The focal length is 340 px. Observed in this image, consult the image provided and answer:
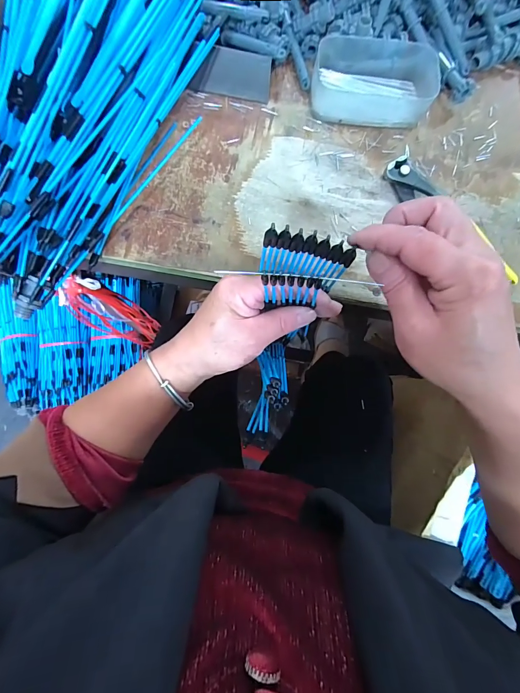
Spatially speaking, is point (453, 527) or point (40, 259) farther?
point (453, 527)

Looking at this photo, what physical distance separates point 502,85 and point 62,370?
862mm

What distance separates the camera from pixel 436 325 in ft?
0.59

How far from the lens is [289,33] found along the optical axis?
0.35 meters

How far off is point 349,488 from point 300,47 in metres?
0.50

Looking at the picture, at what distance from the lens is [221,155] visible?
33.8 cm

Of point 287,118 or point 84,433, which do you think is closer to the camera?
point 84,433

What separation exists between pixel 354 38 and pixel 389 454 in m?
0.48

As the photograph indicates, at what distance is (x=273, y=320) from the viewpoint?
251mm

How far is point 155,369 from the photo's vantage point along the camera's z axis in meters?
0.26

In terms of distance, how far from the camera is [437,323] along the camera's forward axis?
17.9 cm

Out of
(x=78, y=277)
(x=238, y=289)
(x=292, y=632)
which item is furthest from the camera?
(x=78, y=277)

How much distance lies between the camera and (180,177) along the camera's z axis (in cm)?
33.1

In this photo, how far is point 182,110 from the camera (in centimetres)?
34.3

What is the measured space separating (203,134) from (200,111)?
0.03 meters

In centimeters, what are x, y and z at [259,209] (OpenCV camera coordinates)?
(-0.1, -13.4, 33.2)

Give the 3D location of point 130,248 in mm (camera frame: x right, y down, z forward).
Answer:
(-120, -91, 316)

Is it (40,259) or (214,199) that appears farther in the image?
(214,199)

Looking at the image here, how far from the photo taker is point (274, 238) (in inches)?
8.11

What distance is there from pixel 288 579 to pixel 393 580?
0.05 m

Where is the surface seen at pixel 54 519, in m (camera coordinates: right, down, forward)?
(-0.148, 0.124, 0.244)

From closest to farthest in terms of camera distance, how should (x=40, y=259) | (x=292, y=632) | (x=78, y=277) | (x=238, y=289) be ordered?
(x=292, y=632), (x=238, y=289), (x=40, y=259), (x=78, y=277)

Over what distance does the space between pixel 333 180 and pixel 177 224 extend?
163 millimetres
